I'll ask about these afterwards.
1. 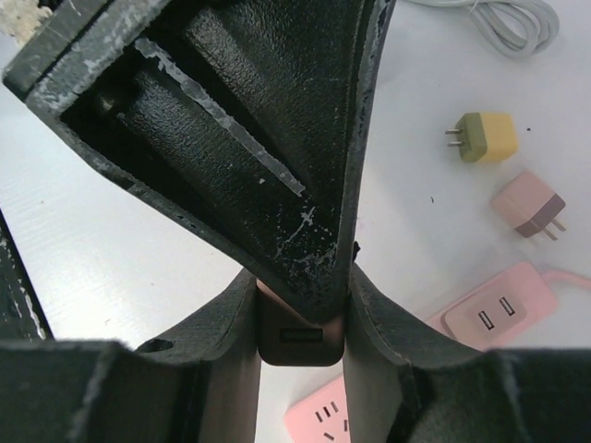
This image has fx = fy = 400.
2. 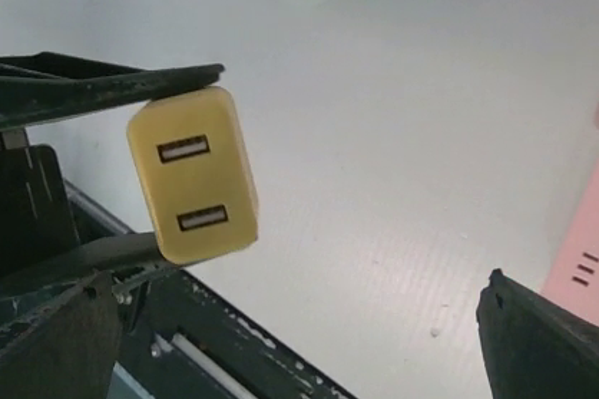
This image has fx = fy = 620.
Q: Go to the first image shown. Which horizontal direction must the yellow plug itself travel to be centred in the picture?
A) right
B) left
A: B) left
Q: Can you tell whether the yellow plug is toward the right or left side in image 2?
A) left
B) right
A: A) left
